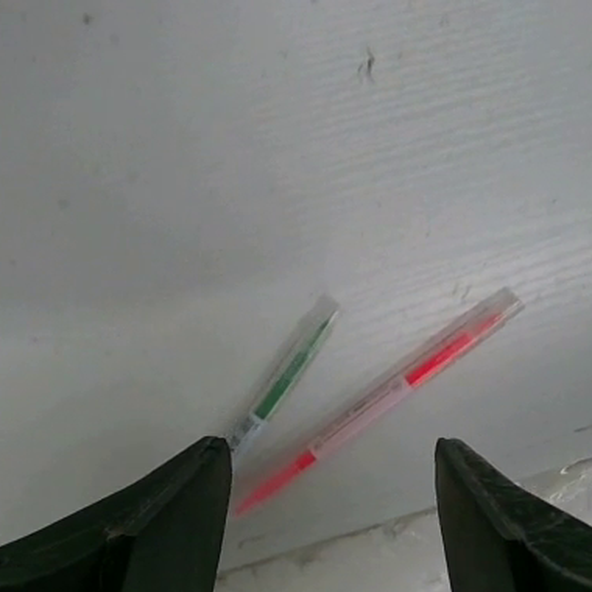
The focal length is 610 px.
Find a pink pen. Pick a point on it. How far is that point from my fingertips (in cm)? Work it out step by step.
Where the fingertips would meet: at (331, 449), depth ~ 14.9 cm
Pink pen: at (483, 320), depth ~ 24.2 cm
Ahead = object depth - fingertip depth = 24.2 - 14.9 = 9.3 cm
Right of the fingertips ~ 5.7 cm
Down from the fingertips ~ -4.1 cm
Straight-line distance = sqrt(ahead**2 + right**2 + down**2) = sqrt(9.3**2 + 5.7**2 + (-4.1)**2) = 11.7 cm
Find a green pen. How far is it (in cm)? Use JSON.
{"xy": [313, 327], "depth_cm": 23.4}
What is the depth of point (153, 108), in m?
0.195
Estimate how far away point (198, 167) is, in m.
0.204
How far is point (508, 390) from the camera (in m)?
0.259
